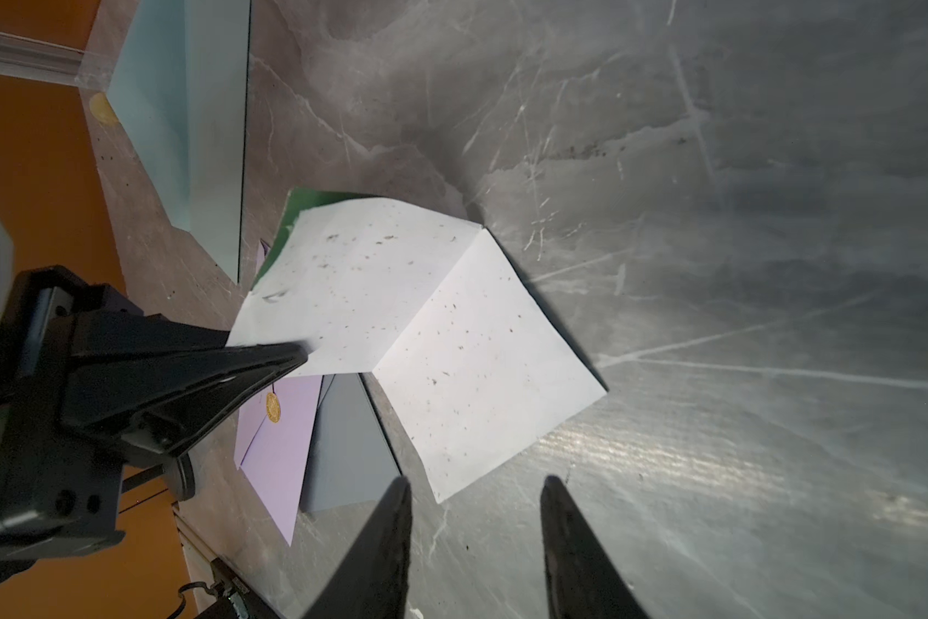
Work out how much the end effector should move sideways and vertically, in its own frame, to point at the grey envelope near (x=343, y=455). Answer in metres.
left 0.102 m; down 0.142 m
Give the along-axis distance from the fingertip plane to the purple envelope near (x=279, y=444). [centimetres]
15.9 cm
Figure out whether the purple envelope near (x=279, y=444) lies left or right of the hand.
left
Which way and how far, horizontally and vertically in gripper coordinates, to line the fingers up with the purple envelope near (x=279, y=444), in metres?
left 0.167 m; down 0.162 m
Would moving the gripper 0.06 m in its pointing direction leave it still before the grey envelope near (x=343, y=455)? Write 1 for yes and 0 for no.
1
